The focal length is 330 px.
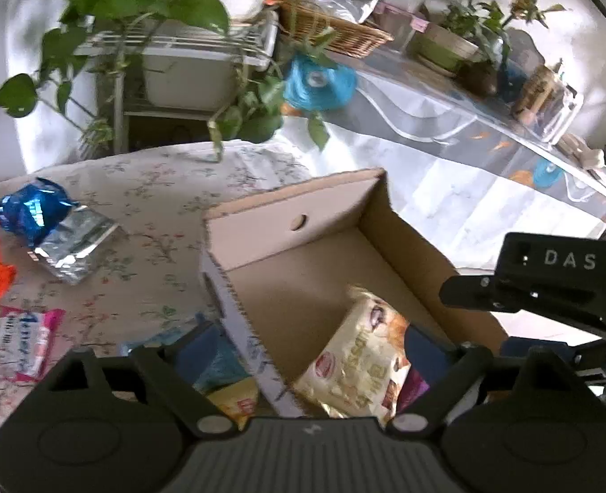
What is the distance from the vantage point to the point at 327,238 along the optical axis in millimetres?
350

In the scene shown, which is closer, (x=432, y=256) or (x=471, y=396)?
(x=471, y=396)

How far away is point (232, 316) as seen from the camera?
0.226 meters

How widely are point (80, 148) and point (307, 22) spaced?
0.436 meters

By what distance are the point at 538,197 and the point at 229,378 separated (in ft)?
2.653

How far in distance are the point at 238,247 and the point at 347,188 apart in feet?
0.385

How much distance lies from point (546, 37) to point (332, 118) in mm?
789

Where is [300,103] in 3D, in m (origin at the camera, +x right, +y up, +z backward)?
(-0.005, 0.212, -0.462)

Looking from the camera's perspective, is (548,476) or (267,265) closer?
(548,476)

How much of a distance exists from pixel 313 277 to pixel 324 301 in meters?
0.027

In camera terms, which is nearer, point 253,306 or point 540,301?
point 540,301

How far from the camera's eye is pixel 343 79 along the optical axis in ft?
1.424

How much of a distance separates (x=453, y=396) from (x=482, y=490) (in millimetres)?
31

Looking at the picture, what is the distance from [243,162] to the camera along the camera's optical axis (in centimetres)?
44.3

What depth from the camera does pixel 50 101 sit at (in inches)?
12.87

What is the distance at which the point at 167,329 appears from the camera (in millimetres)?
249

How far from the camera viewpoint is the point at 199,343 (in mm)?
118

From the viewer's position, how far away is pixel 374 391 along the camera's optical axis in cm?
20.7

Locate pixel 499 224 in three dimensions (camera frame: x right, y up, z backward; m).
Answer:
(0.491, 0.055, -0.728)

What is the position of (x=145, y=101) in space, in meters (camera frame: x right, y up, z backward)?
(-0.318, 0.288, -0.566)

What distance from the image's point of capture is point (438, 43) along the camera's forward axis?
60.6cm

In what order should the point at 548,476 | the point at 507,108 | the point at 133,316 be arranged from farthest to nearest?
the point at 507,108
the point at 133,316
the point at 548,476

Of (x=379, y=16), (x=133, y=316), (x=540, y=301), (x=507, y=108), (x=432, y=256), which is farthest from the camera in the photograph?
(x=507, y=108)
